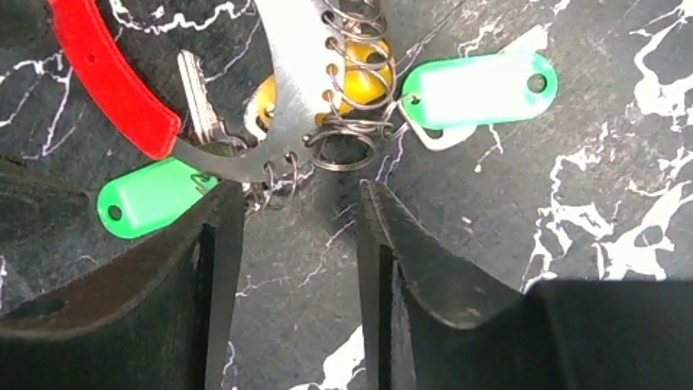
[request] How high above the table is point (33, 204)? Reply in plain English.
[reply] Relative to the table, the height of point (33, 204) is 3.7 in.
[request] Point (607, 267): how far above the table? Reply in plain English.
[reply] Measured up from the table, point (607, 267) is at 0.0 in.
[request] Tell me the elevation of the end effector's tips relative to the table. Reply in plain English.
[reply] The fingertips are 2.6 in off the table.
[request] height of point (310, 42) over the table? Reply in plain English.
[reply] Measured up from the table, point (310, 42) is at 0.7 in.
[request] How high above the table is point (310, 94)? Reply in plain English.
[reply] Measured up from the table, point (310, 94) is at 0.6 in.
